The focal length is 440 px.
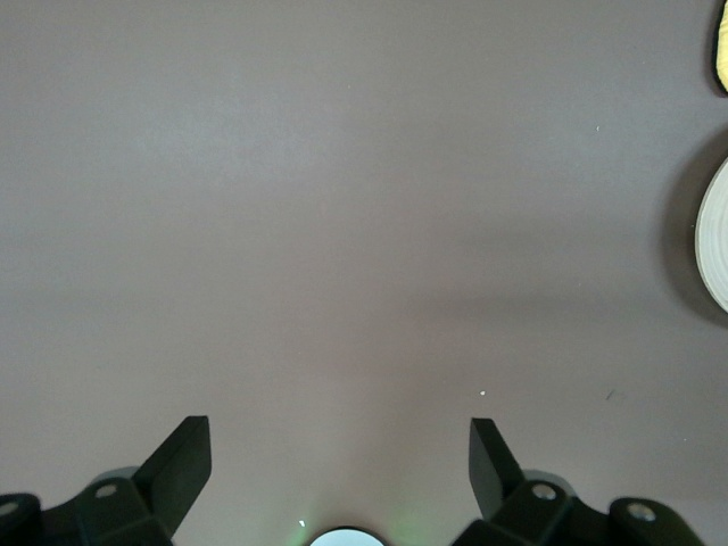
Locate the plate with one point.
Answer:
(717, 233)

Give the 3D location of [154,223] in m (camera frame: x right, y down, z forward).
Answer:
(-0.297, -0.076, 0.611)

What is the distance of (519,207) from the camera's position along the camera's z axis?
1.935ft

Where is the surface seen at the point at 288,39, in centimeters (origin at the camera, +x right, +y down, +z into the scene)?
(-10.0, -30.2, 55.4)

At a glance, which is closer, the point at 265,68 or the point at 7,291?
the point at 265,68

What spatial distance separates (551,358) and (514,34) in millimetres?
437

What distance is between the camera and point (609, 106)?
55.9 centimetres

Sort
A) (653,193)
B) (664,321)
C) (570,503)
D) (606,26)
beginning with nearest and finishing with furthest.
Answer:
(570,503)
(606,26)
(653,193)
(664,321)

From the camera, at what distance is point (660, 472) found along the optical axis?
0.668 m

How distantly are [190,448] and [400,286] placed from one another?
49.6 cm

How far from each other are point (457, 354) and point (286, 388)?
0.259 m

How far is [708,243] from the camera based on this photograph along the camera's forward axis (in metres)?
0.573

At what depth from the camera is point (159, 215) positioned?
60.9 centimetres

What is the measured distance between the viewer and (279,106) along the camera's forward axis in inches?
22.51

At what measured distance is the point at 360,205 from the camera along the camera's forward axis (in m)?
0.596

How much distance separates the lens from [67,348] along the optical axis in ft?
2.153

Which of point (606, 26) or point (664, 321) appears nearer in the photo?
point (606, 26)

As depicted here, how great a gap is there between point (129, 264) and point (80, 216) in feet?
0.303
